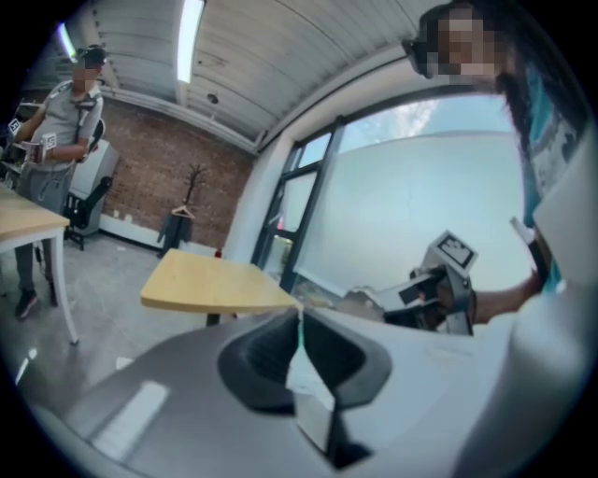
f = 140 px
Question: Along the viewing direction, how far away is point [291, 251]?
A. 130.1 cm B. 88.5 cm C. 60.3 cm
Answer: A

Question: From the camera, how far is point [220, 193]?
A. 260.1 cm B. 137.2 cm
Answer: A

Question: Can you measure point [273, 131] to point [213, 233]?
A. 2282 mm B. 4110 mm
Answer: A

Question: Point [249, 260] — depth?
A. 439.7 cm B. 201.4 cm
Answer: B

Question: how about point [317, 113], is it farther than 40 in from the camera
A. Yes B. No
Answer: A

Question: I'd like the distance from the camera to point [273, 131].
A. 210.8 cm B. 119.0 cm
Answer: A

